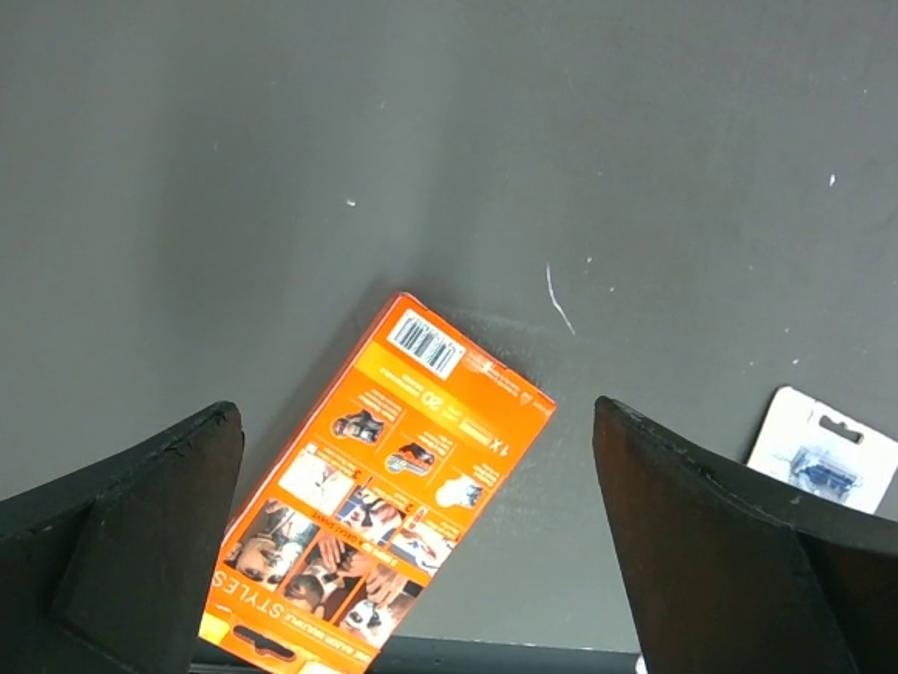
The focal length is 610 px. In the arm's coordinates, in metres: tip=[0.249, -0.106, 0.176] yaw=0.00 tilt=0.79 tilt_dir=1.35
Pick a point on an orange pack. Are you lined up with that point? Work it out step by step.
Orange pack: pixel (422, 422)
Going straight down, the gripper lands at: (354, 349)
Offset right in the picture ≈ 0.032 m
Offset up in the picture ≈ -0.037 m
Picture right, in the arm's axes = (cos(yaw), sin(yaw)) = (cos(0.00), sin(0.00)) = (1.000, 0.000)
Picture up, in the arm's axes = (-sin(yaw), cos(yaw)) = (0.000, 1.000)
Move = offset right · picture right + offset up · picture up = 0.032 · (1.000, 0.000) + (-0.037) · (0.000, 1.000) = (0.032, -0.037) m
Target = tip + move = (0.249, -0.106) + (0.032, -0.037) = (0.281, -0.143) m
Length of the move = √(0.032² + (-0.037)²) = 0.049 m
Lined up (within 0.02 m)? 0.049 ≥ 0.02, so no
